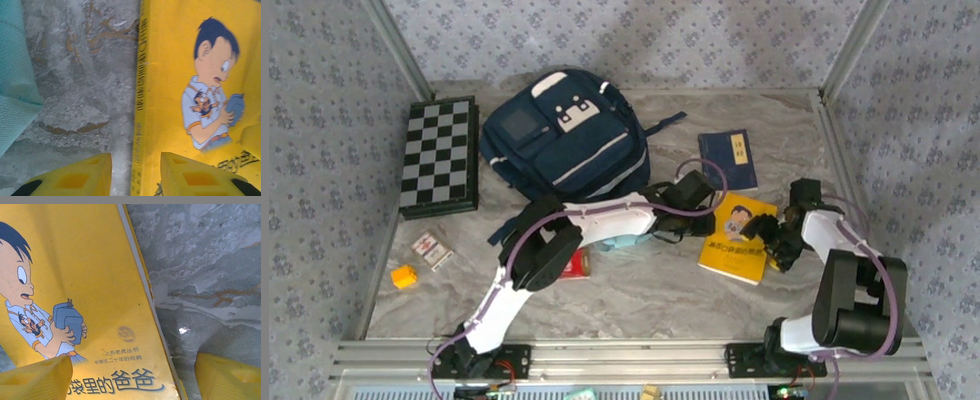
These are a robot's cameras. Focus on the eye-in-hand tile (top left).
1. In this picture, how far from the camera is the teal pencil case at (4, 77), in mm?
65 mm or so.
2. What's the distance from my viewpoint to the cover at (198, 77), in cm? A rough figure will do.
About 13 cm from the camera.
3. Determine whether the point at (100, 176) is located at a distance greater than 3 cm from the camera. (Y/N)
Y
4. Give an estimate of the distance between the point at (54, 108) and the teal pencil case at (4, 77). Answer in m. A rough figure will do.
Straight line: 0.04 m.
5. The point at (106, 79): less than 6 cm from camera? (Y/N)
N
